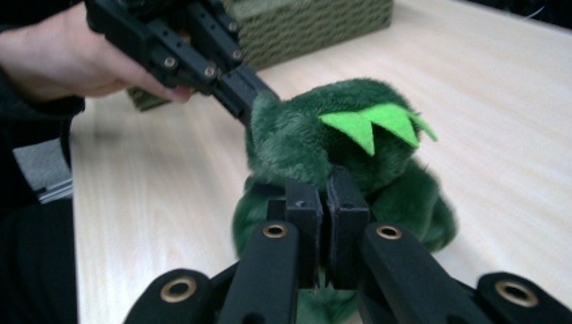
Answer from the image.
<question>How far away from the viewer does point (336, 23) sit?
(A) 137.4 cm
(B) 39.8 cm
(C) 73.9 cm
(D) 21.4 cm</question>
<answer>B</answer>
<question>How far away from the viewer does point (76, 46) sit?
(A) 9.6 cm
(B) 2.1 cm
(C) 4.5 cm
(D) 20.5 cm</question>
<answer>D</answer>
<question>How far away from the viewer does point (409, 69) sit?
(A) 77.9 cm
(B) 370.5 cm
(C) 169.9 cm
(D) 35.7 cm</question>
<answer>D</answer>
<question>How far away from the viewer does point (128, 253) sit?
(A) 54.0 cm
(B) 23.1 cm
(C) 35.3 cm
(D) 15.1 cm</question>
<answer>B</answer>
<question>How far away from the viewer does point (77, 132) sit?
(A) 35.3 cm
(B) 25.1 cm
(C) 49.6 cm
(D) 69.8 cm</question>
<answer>A</answer>
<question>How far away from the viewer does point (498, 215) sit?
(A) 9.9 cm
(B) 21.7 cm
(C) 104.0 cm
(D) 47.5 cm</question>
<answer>B</answer>
